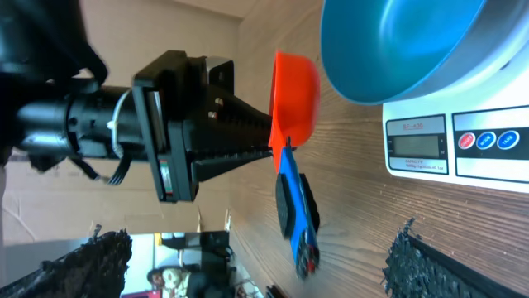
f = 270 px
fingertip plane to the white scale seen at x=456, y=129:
15 centimeters.
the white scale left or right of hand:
Right.
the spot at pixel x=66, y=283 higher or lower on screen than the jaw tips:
Lower.
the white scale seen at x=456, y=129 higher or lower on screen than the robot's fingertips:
Higher.
